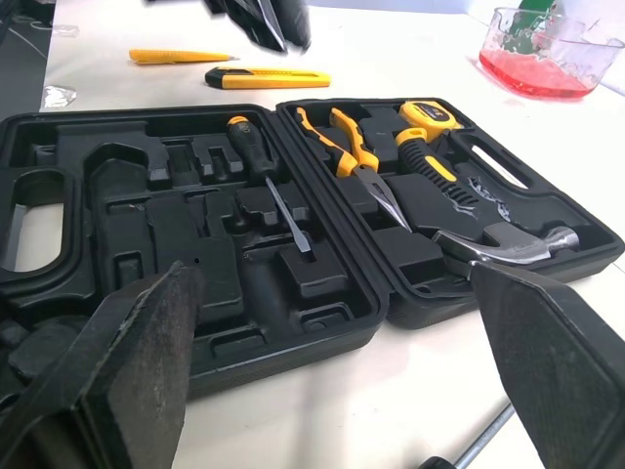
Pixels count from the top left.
Tell me whether point <113, 276> is closer to the camera than point <233, 91>. Answer yes or no. Yes.
camera to point <253, 411> distance pls
Use centimeters. ~17.4 cm.
the depth at point <234, 85> in centimeters? ~41.6 cm.
Guess how far point <438, 202> is from the lens. Use centimeters. ~26.9 cm.
If you measured straight from point <234, 85> to point <490, 69> with a ruler, what would you get in centimeters? ~39.6 cm.
Taking depth into account, what's the distance between point <253, 411> and point <233, 91> in centimeters? ~34.3 cm.
Farther one, point <490, 69> or point <366, 253>? Point <490, 69>.
